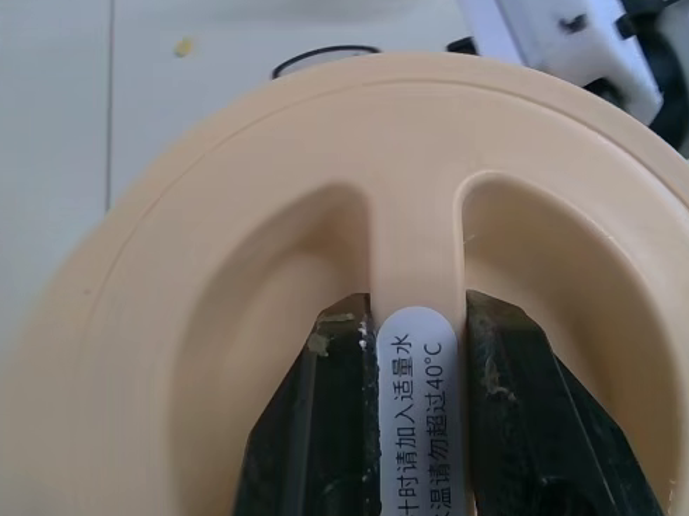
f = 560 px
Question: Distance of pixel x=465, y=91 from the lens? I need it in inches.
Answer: It's roughly 4.1 in from the lens.

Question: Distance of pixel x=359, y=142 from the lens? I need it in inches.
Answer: It's roughly 4.0 in from the lens.

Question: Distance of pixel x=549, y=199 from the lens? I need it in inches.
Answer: It's roughly 3.9 in from the lens.

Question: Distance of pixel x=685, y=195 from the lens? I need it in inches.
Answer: It's roughly 3.9 in from the lens.

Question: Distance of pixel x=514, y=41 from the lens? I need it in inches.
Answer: It's roughly 5.8 in from the lens.

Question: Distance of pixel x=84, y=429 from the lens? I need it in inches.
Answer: It's roughly 3.5 in from the lens.

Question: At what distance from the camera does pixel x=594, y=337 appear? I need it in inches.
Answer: Maybe 4.2 in.

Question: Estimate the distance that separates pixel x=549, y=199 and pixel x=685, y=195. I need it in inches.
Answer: Close to 1.0 in.

